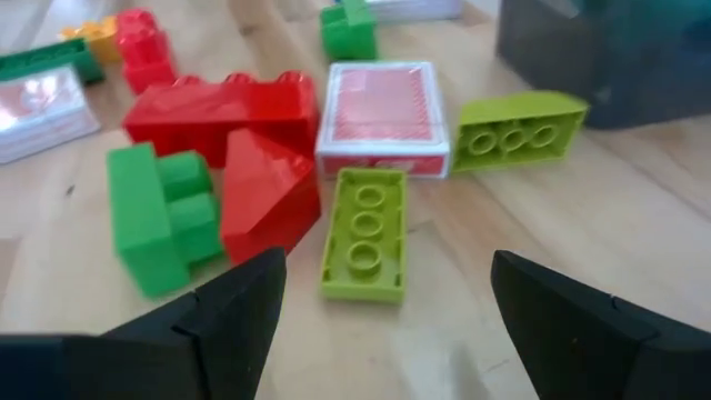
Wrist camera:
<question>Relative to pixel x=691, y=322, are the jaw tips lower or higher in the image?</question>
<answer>Higher.</answer>
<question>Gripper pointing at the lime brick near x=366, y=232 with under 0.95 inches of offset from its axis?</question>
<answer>Yes.</answer>
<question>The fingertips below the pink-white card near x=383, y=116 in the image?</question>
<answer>Yes.</answer>
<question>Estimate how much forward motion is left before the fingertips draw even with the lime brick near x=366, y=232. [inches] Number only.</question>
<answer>1.5</answer>
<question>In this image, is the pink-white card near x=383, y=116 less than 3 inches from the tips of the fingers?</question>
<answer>No.</answer>
